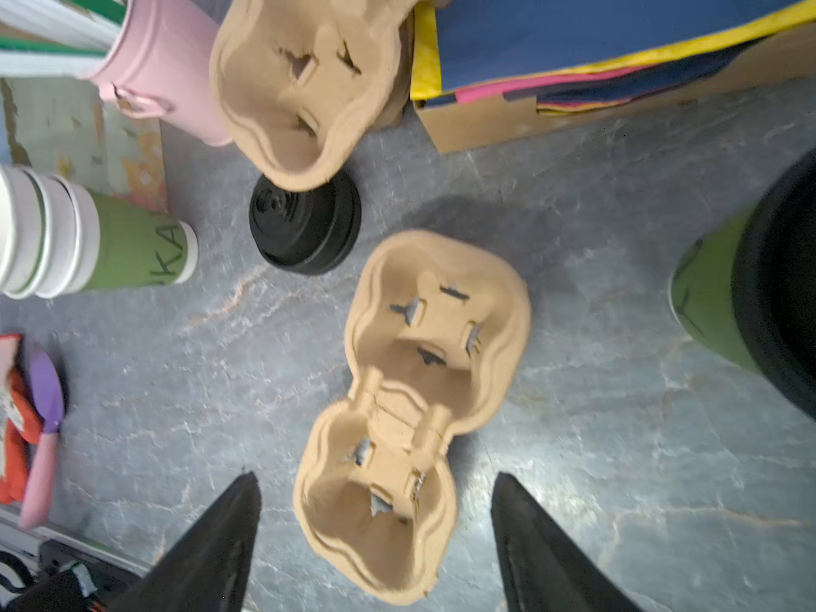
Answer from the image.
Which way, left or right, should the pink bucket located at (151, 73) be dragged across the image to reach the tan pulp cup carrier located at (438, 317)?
right
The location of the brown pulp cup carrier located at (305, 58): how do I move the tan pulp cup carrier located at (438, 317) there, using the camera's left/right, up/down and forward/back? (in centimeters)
left 9.2, up 16.0 and back 2.2
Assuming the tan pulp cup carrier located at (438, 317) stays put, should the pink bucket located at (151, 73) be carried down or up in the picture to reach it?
down
